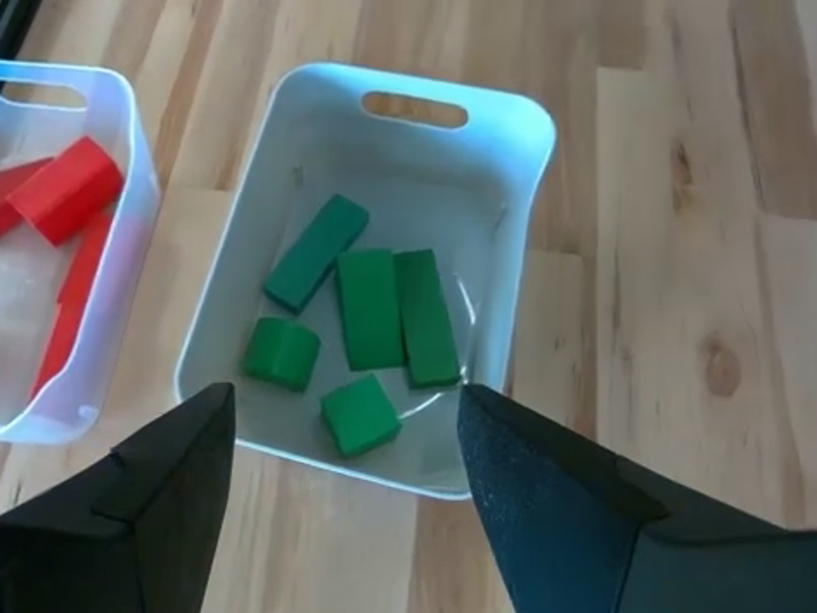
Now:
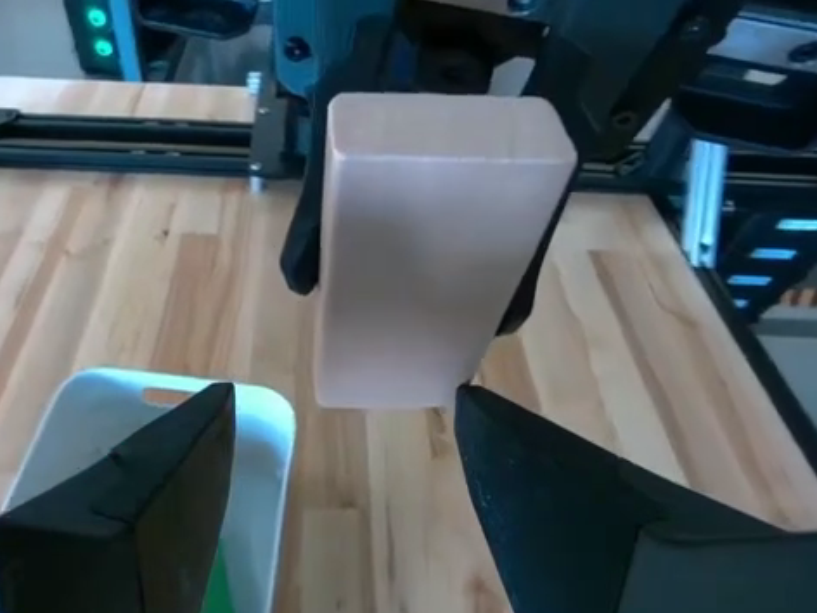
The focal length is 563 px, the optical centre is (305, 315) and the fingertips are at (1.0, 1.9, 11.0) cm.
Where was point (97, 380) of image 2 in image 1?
[315, 78]
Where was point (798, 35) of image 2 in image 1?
out of view
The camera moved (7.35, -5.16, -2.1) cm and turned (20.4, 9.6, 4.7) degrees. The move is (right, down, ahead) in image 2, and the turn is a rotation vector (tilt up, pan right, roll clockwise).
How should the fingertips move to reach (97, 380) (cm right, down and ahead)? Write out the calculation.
Match in image 1: (315, 78)
Lens distortion: small
Without the rotation = (315, 78) rotated by (-20.4, -9.6, -4.7) degrees = (212, 294)
Shift in x = 212 - 97 = 115 px
Pixels from centre = 212 - 305 = -93 px
Depth = (focal length × move right - pixels from centre × move ahead) / shift = (563 × 7.35 - (-93) × (-2.1)) / 115 = (4138.05 - 195.3) / 115 = 3942.75 / 115 = 34.3 cm
Right of the camera = (x - centre x) × depth / focal length = (97 - 305) × 34.3 / 563 = -12.7 cm
Down from the camera = (y - centre y) × depth / focal length = (380 - 315) × 34.3 / 563 = 4.0 cm
From the fingertips = (right, down, depth) - fingertips = (-12.7, 4.0, 34.3) - (1.0, 1.9, 11.0) = (-13.7, 2.1, 23.3) cm
Is that point where the fingertips would close? no
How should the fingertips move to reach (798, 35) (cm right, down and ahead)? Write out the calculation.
Match in image 1: out of view, so can't triangulate
Depth ≈ 12.8 cm
Right of the camera ≈ 11.4 cm
Down from the camera ≈ -6.4 cm
From the fingertips = (right, down, depth) - fingertips = (11.4, -6.4, 12.8) - (1.0, 1.9, 11.0) = (10.4, -8.3, 1.8) cm
Is that point where the fingertips would close? no
